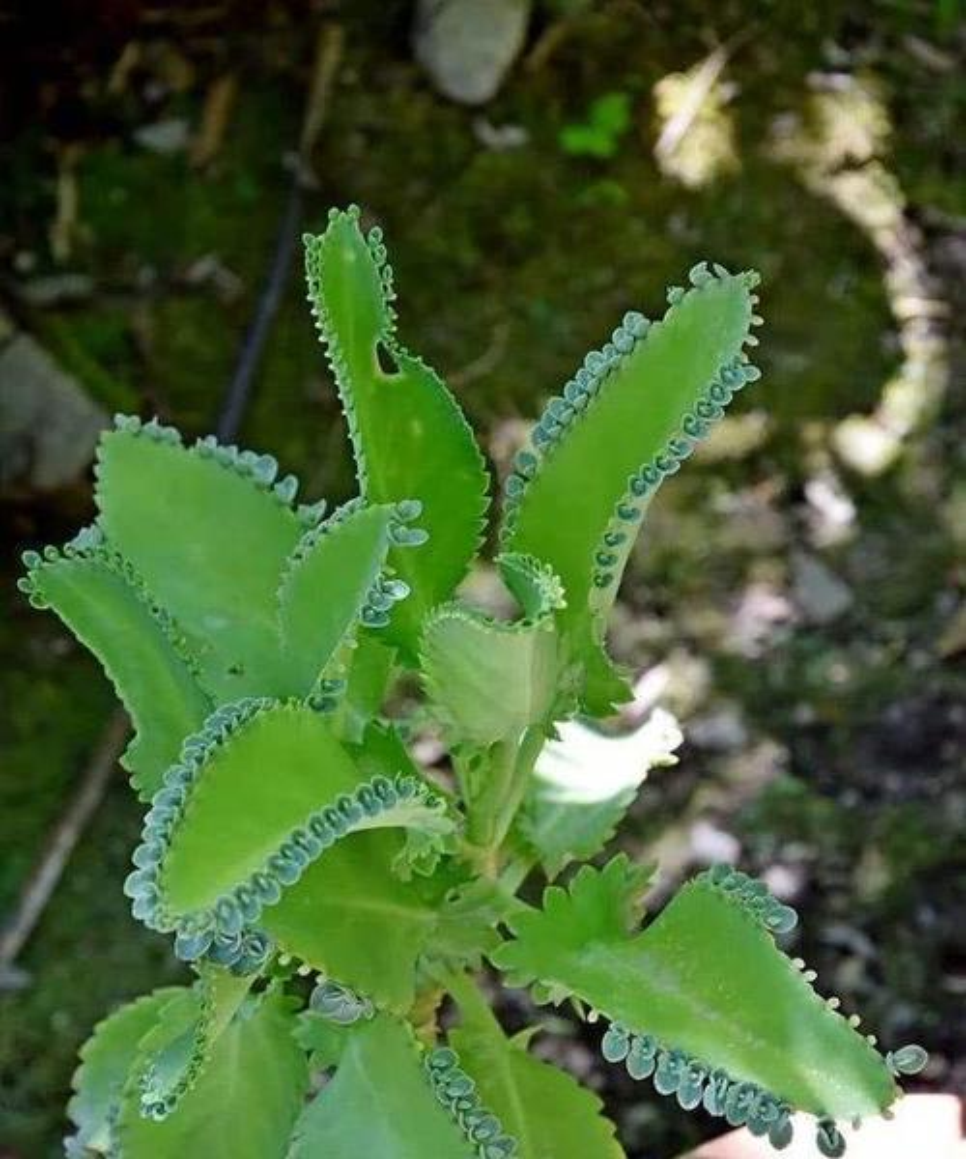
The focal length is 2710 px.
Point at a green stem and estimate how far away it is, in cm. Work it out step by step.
Location: (516, 783)
Opposite edges: (495, 845), (538, 727)
Size in the image = √((538 − 495)² + (845 − 727)²) = 126 px
Actual size ≈ 3.0 cm
Distance from the camera = focal length × actual size ÷ size in the image = 2710 × 3.0 ÷ 126 = 64.5 cm
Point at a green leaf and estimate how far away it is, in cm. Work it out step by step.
Location: (395, 418)
Opposite edges: (333, 213), (449, 595)
Size in the image = √((449 − 333)² + (595 − 213)²) = 399 px
Actual size ≈ 9.1 cm
Distance from the camera = focal length × actual size ÷ size in the image = 2710 × 9.1 ÷ 399 = 61.8 cm
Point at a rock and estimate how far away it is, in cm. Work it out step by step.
Location: (818, 590)
Opposite edges: (795, 555), (837, 619)
Size in the image = √((837 − 795)² + (619 − 555)²) = 77 px
Actual size ≈ 3.3 cm
Distance from the camera = focal length × actual size ÷ size in the image = 2710 × 3.3 ÷ 77 = 116.1 cm
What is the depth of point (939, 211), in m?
1.262
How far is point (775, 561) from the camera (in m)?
1.173
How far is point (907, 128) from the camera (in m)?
1.282
